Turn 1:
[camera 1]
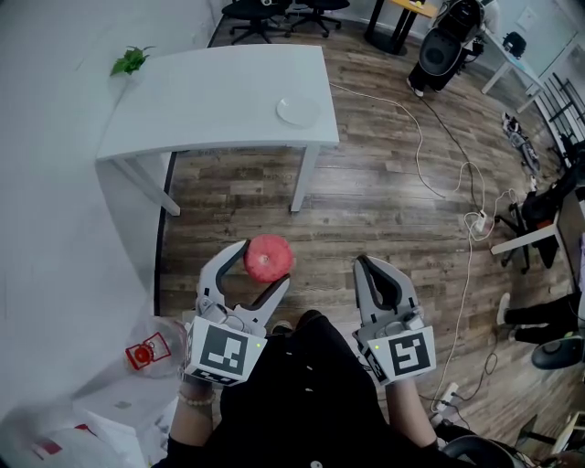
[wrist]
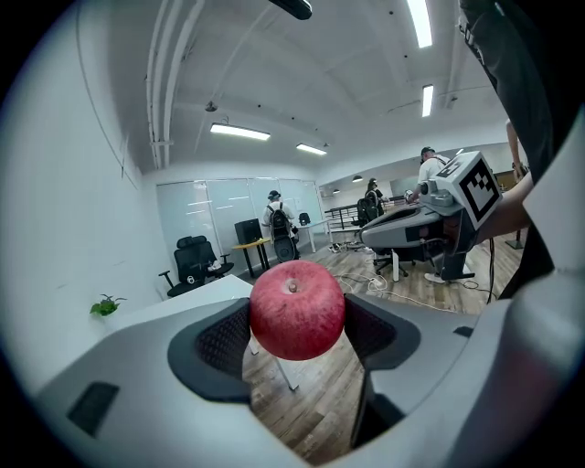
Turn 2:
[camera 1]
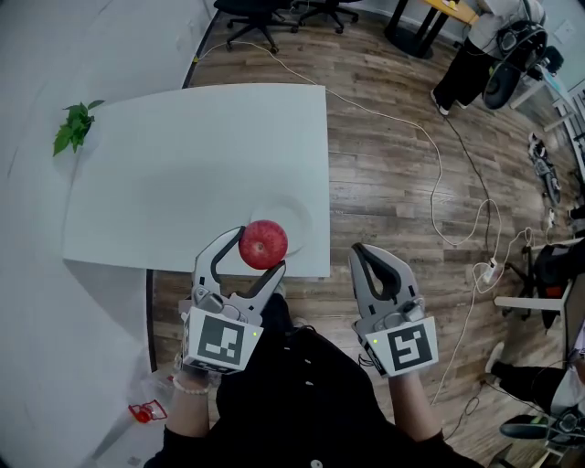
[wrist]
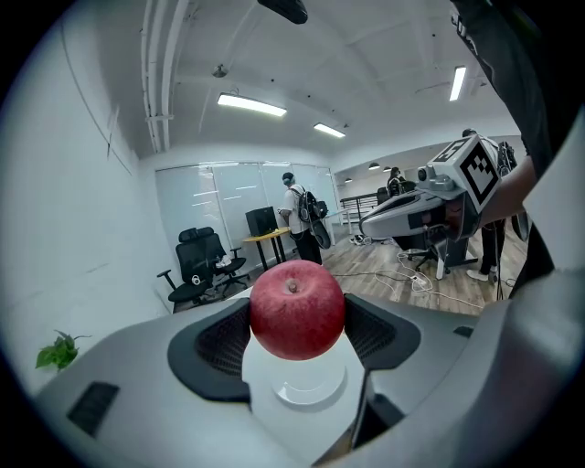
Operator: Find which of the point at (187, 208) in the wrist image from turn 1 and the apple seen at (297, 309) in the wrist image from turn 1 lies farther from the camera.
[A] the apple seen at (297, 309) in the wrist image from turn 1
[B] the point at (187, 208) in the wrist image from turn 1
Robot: [B]
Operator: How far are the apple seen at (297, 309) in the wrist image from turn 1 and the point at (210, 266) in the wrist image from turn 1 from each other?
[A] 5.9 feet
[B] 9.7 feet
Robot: [B]
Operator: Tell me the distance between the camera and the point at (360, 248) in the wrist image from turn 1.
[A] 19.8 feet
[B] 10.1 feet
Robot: [B]
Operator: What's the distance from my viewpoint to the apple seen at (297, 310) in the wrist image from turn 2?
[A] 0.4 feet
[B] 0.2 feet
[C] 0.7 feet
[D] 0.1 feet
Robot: [B]
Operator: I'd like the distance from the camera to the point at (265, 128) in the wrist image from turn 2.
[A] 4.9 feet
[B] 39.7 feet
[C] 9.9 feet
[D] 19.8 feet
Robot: [C]
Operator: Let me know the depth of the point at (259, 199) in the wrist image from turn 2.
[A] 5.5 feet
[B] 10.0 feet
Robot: [B]
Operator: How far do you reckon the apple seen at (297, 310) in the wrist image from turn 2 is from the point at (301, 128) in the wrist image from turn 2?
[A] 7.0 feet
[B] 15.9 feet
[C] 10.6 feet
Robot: [B]
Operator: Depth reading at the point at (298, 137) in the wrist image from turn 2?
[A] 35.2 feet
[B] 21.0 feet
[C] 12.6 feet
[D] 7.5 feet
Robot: [C]
